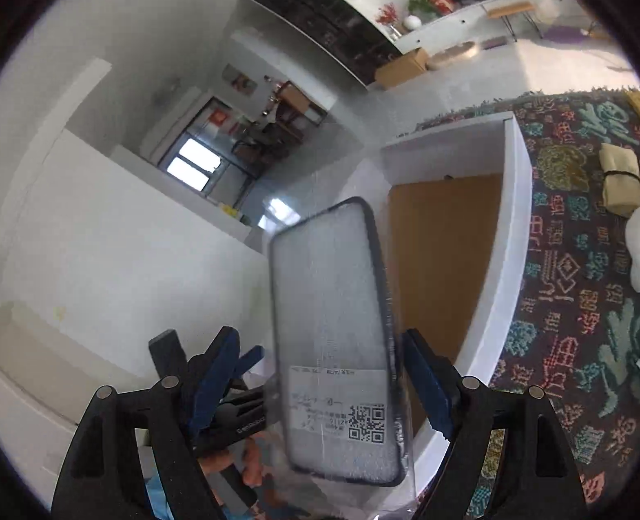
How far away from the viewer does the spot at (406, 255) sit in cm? 38 cm
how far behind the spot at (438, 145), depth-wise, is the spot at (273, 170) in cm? 393 cm
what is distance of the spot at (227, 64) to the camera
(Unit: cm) 332 cm
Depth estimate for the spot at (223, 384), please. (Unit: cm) 9 cm
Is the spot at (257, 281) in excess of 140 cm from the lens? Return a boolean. True
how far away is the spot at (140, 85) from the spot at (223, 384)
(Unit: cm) 395 cm
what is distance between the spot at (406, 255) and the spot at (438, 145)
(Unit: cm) 19 cm
